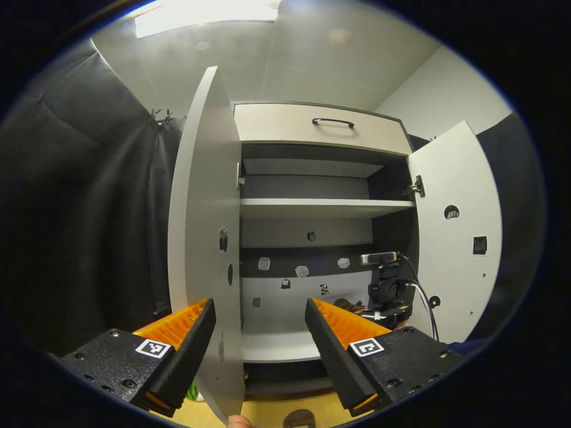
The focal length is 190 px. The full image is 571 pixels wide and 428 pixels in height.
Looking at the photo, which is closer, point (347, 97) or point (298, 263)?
point (298, 263)

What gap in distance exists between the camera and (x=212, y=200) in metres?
0.190

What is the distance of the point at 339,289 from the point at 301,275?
0.170 meters

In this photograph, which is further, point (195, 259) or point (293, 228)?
point (293, 228)

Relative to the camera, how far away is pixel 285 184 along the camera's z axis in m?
0.714

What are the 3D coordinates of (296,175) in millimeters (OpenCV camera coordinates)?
(45, -170, 718)

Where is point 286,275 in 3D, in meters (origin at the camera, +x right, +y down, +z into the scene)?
(0.010, 0.249, 0.647)

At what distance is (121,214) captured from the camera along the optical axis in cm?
50.4

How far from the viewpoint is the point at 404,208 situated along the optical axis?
0.508 m

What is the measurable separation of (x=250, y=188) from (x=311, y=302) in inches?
24.12

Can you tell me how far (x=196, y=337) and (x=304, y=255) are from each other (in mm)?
602

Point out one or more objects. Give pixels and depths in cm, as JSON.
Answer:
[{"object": "slim dark bar handle", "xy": [333, 122], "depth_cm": 47.6}, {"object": "flat pale shelf", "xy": [325, 208], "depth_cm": 49.6}]

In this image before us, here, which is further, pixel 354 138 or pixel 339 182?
pixel 339 182

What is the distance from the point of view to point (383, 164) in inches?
22.53

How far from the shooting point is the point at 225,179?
0.834ft

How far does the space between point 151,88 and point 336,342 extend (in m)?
2.112

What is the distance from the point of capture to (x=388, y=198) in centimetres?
61.4

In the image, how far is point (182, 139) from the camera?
0.133 metres
